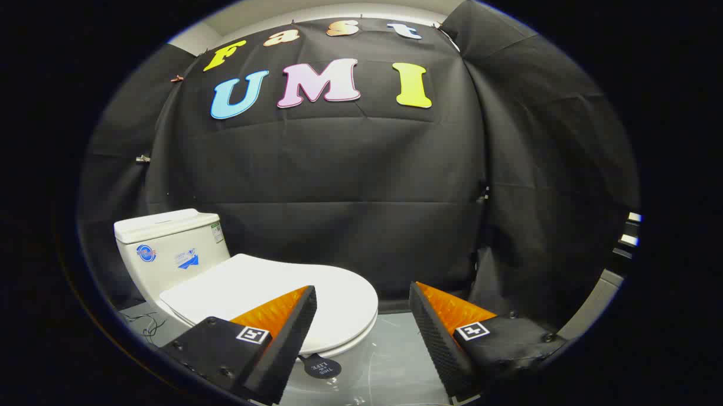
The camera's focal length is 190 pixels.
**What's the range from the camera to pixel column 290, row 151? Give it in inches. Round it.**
28in, roughly.

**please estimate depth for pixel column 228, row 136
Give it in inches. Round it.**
Approximately 27in.

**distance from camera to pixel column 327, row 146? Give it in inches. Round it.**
I'd estimate 28in.

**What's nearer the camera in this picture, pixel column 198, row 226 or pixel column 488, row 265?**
The nearer one is pixel column 198, row 226.

